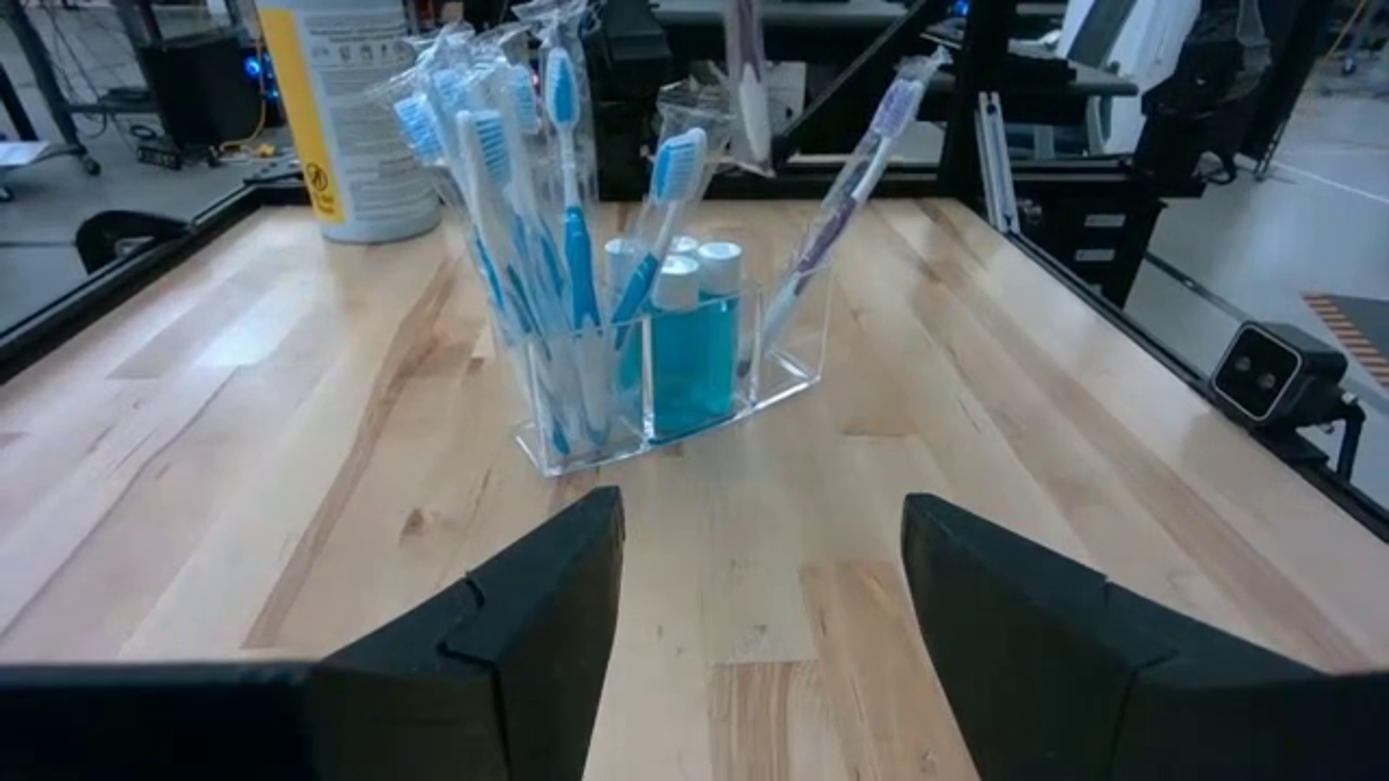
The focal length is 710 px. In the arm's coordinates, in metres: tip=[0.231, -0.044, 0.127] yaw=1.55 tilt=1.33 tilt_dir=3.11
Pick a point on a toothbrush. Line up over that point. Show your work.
Toothbrush: pixel (678, 172)
Going straight down, the gripper lands: below the picture
Error right in the picture: about -0.018 m
Error up in the picture: about 0.190 m
Picture right, in the arm's axes = (cos(yaw), sin(yaw)) = (cos(1.55), sin(1.55)) = (0.021, 1.000)
Picture up, in the arm's axes = (-sin(yaw), cos(yaw)) = (-1.000, 0.021)
Move = error right * picture right + error up * picture up = -0.018 * (0.021, 1.000) + 0.190 * (-1.000, 0.021) = (-0.190, -0.014) m
Goal = tip + move = (0.231, -0.044) + (-0.190, -0.014) = (0.041, -0.058) m
Length of the move = sqrt((-0.190)^2 + (-0.014)^2) = 0.191 m
Lined up before the move (within 0.02 m)? 0.191 >= 0.02, so no
